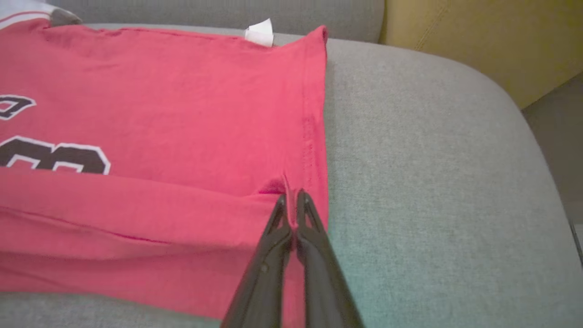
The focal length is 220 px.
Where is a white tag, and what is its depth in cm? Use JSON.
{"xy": [260, 31], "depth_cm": 21.5}
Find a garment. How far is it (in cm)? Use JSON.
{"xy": [169, 120], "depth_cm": 15.9}
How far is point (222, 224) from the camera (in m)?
0.120
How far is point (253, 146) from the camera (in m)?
0.156
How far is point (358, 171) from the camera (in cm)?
16.5
